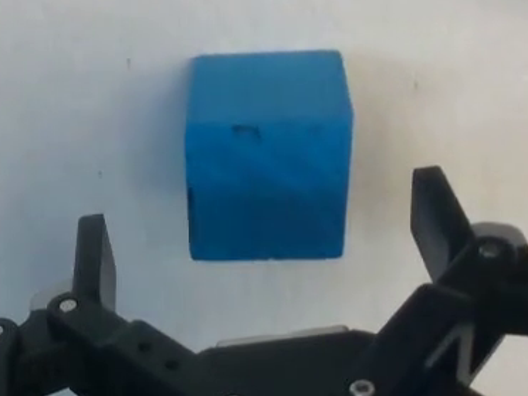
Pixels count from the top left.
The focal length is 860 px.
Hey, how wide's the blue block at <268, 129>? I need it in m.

Approximately 0.046 m.

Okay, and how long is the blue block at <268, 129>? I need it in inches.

Approximately 2.7 in.

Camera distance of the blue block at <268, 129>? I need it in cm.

Approximately 24.5 cm.

